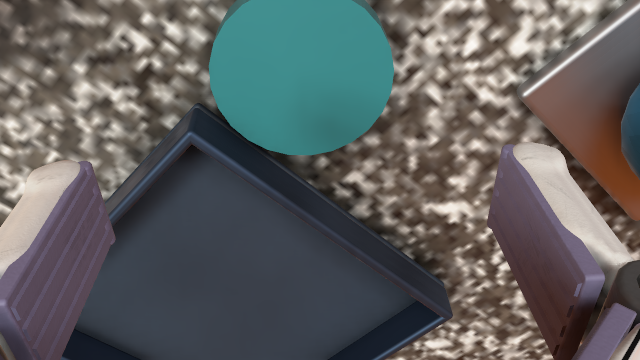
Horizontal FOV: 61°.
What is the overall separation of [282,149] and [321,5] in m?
0.060

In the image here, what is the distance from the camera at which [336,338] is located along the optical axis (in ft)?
1.013

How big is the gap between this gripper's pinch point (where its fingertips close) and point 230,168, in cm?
8.2

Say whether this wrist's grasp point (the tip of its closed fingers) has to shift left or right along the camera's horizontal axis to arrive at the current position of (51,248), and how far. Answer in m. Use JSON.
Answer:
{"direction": "left", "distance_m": 0.048}

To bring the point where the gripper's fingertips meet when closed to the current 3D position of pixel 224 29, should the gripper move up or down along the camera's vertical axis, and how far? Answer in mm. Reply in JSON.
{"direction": "up", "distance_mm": 55}

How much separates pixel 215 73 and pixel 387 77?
6.3 centimetres

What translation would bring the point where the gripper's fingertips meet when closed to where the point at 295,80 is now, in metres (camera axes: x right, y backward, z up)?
(-0.004, -0.065, 0.039)

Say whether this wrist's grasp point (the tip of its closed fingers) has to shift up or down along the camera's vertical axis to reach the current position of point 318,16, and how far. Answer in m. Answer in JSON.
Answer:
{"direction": "up", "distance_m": 0.059}

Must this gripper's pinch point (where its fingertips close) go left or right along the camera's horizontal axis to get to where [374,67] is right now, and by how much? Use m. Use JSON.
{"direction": "right", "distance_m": 0.025}

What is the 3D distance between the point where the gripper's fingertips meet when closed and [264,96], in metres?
0.079

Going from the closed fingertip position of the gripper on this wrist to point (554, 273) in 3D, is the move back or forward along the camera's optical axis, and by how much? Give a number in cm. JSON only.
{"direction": "back", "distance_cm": 3.1}

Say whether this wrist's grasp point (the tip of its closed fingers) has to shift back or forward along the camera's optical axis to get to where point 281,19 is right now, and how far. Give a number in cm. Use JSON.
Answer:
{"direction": "forward", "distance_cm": 5.2}

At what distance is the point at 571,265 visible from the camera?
0.325 feet

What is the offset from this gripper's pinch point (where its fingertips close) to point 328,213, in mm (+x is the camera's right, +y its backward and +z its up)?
(9, -105, -12)

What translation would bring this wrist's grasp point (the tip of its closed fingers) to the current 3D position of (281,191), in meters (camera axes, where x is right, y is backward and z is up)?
(-0.011, -0.087, -0.002)

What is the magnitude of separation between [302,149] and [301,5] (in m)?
0.058

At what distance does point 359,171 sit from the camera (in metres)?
0.245

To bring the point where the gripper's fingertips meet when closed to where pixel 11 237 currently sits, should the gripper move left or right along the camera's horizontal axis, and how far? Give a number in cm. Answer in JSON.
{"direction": "left", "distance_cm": 5.4}

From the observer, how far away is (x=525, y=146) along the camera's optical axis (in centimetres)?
12.6

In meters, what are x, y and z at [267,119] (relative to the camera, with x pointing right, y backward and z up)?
(-0.020, -0.211, 0.023)
